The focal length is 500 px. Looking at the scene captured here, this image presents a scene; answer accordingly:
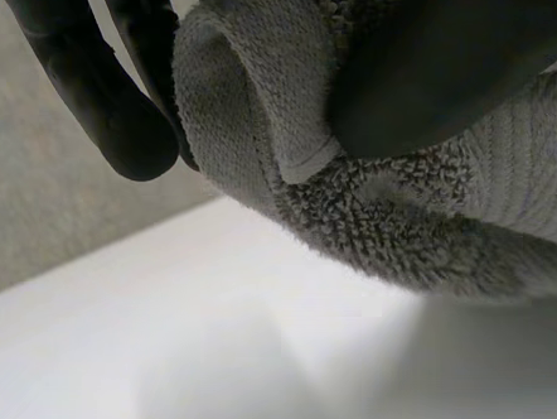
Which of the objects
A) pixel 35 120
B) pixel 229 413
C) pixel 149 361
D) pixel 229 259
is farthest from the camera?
pixel 35 120

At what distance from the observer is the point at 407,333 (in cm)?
29.3

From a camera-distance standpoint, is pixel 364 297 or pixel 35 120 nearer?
pixel 364 297

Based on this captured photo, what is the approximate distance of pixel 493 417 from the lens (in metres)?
0.225

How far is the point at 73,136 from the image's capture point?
59.4 centimetres

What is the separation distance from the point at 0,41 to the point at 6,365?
1.142 feet

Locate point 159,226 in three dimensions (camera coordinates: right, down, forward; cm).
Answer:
(-15.2, 2.1, 63.8)

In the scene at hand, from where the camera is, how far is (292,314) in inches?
13.82

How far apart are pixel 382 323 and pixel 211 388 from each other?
0.370 feet

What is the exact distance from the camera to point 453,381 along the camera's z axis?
0.251m

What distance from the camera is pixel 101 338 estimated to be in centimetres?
42.0

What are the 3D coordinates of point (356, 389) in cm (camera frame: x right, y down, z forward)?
(4.2, 9.6, 26.9)

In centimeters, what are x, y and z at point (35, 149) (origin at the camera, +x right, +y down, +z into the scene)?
(-28.9, -7.2, 58.5)

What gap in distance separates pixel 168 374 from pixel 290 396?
100 mm

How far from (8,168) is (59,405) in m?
0.339

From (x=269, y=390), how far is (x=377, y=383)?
0.064 metres

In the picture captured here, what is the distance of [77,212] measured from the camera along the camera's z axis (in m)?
0.620

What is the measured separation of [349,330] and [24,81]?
0.473 meters

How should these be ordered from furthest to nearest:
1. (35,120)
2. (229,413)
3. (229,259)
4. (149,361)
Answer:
(35,120) → (229,259) → (149,361) → (229,413)

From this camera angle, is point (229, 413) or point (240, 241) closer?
point (229, 413)

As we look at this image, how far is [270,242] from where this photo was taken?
47.4 cm

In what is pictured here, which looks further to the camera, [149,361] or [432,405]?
[149,361]

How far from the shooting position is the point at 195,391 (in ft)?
1.028
